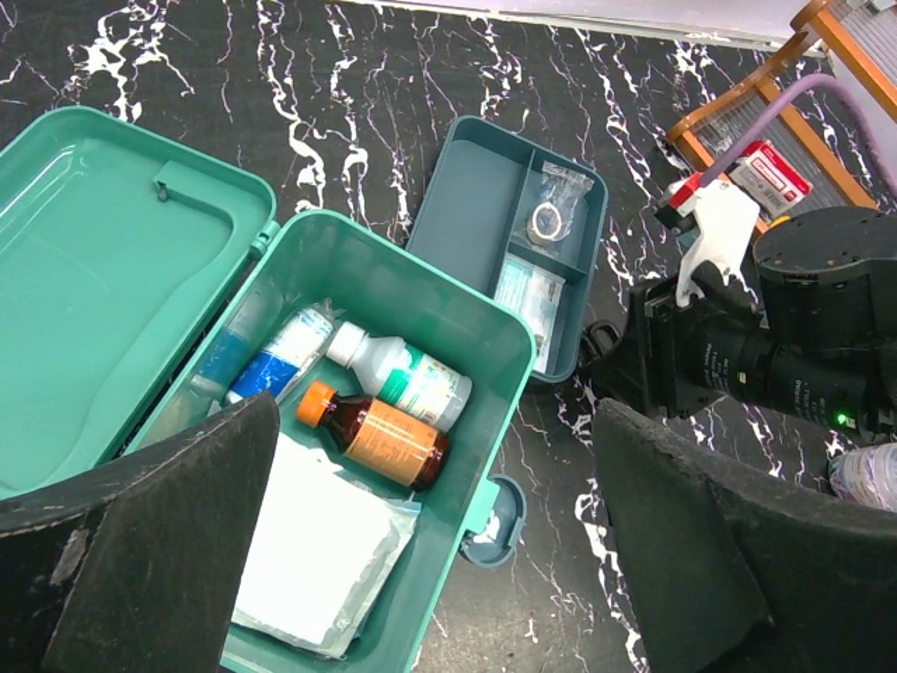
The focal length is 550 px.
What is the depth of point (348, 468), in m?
0.372
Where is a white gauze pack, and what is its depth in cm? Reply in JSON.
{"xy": [316, 550], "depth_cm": 29.6}
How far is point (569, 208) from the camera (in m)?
0.498
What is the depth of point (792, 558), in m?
0.064
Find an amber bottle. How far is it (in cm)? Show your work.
Pixel: (379, 436)
Edges: (302, 397), (440, 468)
Size in the image = √((440 - 302)² + (468 - 397)²) = 155 px
Real size ≈ 10.0 cm
Distance from the camera = focal length × real size / size in the image = 550 × 10.0 / 155 = 35.5 cm
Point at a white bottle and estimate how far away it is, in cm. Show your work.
Pixel: (404, 382)
Edges: (333, 341), (465, 406)
Size in the image = √((465 - 333)² + (406 - 341)²) = 147 px
Real size ≈ 9.9 cm
Distance from the camera = focal length × real size / size in the image = 550 × 9.9 / 147 = 37.0 cm
